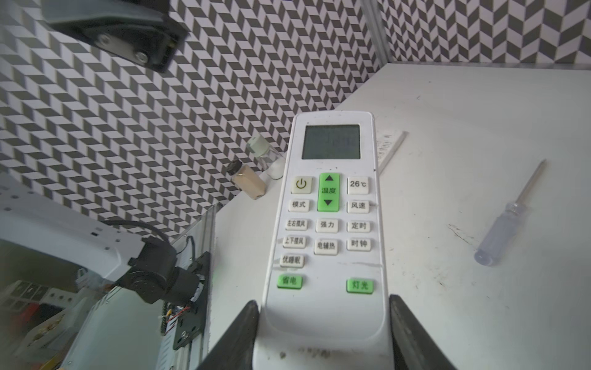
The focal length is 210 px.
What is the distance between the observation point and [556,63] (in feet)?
1.029

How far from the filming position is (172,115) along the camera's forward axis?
1.829ft

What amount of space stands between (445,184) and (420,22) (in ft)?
1.353

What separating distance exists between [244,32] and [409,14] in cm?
41.0

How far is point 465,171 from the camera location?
293 mm

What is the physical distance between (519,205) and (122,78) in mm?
782

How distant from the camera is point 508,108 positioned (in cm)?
32.3

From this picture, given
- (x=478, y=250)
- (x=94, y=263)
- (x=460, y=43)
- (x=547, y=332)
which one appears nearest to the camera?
(x=547, y=332)

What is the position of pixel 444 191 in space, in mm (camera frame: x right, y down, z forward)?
(183, -4, 291)

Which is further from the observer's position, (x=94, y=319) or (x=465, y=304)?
(x=94, y=319)

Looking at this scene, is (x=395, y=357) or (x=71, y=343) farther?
(x=71, y=343)

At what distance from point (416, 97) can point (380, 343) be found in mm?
510

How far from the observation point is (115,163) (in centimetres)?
56.0

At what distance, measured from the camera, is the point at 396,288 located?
24.8 cm

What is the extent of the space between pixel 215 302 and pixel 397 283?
348mm

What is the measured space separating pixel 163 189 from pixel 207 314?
42.2 cm

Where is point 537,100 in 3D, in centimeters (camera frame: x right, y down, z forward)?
(32.9, -13.2, 30.4)

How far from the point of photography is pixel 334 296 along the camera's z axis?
87 mm

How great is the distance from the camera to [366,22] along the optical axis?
2.051 feet

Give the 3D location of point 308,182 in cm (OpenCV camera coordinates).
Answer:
(-0.3, -0.6, 11.4)

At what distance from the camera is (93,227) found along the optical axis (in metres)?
0.335

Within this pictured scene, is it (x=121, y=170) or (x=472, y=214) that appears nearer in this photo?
(x=472, y=214)

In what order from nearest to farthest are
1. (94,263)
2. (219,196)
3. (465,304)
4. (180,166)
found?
1. (465,304)
2. (94,263)
3. (180,166)
4. (219,196)
